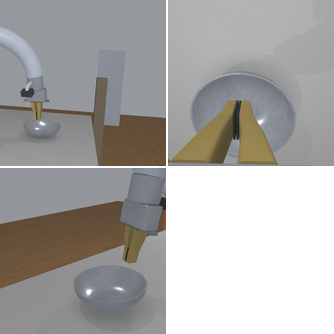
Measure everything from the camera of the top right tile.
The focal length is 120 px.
[INFO] viewer distance to the bowl at <262, 102>: 224 mm
[INFO] measured depth of the spot at pixel <171, 94>: 234 mm
[INFO] the spot at pixel <265, 103> distance to camera: 224 mm
[INFO] the spot at pixel <265, 102> z distance from camera: 222 mm
[INFO] straight-line distance the bowl at <262, 102> to the spot at pixel <203, 17>: 174 mm
